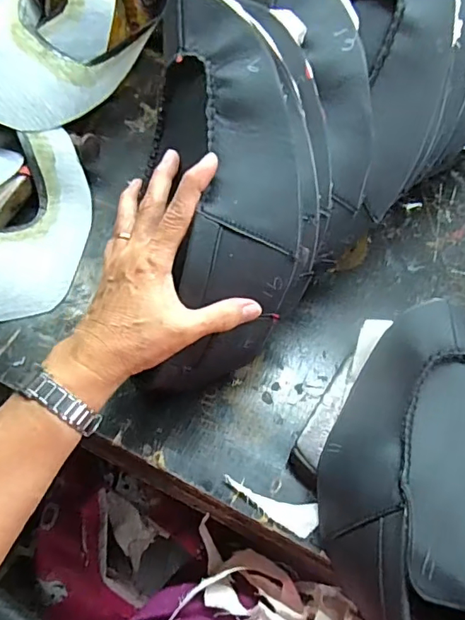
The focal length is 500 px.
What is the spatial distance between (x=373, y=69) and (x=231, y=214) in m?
0.147

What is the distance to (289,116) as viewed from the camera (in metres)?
0.362

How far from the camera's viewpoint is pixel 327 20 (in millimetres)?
375

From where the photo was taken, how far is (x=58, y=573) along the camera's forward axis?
858 millimetres

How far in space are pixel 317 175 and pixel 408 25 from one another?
12.1cm

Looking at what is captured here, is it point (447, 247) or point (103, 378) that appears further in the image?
point (447, 247)

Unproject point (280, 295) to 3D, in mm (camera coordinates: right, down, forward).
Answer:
(36, -10, 382)

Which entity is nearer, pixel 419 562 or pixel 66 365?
pixel 419 562

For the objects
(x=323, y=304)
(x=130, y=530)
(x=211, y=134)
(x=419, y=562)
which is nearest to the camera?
(x=419, y=562)

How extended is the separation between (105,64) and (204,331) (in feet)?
1.116

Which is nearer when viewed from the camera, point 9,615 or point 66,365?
point 66,365

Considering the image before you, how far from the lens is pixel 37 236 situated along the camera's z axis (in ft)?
1.620

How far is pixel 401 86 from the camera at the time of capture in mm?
381

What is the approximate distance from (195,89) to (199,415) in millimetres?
250

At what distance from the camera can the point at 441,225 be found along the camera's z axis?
0.539m

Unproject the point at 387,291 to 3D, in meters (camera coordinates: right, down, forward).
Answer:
(0.148, -0.017, 0.491)

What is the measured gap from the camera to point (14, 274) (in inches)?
18.53

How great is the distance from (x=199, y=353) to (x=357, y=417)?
0.429 feet

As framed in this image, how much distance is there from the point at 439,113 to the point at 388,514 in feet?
0.995

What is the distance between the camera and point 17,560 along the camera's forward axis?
1021mm

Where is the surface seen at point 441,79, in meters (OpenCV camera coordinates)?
(0.155, -0.169, 0.391)

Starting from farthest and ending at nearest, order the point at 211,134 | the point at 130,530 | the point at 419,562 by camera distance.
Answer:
the point at 130,530, the point at 211,134, the point at 419,562

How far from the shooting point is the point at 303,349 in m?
0.454
